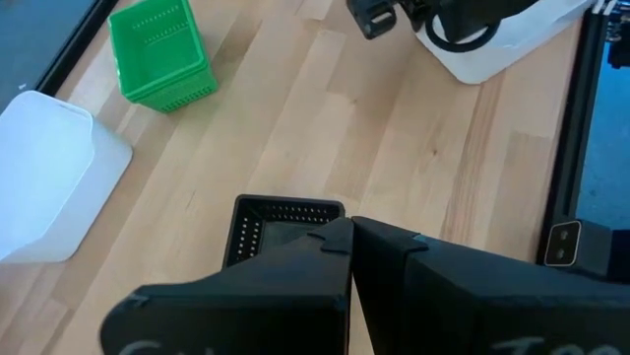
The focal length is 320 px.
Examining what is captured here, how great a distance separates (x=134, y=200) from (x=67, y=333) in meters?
0.178

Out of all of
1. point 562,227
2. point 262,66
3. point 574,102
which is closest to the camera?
point 562,227

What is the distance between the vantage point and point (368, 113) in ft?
1.462

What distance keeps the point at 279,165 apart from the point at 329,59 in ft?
0.605

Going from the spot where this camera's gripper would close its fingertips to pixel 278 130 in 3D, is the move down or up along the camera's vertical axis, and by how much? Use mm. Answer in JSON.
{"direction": "up", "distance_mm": 90}

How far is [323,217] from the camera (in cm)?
35.4

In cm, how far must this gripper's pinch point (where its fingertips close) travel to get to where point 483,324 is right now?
7.3

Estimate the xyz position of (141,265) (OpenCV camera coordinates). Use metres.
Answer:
(-0.230, 0.111, 0.412)

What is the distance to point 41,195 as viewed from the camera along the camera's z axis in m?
0.456

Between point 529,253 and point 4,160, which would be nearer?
point 529,253

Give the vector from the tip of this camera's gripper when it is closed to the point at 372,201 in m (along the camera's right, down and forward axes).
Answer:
(0.059, 0.007, 0.296)

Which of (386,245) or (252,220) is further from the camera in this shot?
(252,220)

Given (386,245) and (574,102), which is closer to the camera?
(386,245)

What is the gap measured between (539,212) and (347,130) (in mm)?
253

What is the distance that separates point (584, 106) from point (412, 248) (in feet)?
1.568

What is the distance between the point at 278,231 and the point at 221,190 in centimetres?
11.2

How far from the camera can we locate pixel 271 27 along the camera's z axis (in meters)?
0.529

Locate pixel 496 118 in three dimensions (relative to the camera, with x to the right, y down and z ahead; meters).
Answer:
(0.235, -0.081, 0.417)

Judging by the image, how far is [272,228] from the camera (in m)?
0.379

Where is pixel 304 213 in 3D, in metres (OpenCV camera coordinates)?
(-0.015, 0.036, 0.353)

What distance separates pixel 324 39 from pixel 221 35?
0.583ft

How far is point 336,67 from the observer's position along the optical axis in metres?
0.480

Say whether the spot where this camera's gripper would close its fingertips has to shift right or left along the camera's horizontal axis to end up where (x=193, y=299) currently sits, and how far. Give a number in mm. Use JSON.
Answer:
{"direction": "left", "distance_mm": 24}

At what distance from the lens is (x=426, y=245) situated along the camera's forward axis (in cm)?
7.1

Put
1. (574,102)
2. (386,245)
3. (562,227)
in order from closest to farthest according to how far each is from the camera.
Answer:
(386,245)
(562,227)
(574,102)

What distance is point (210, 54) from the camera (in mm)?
524

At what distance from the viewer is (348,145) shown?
0.435 metres
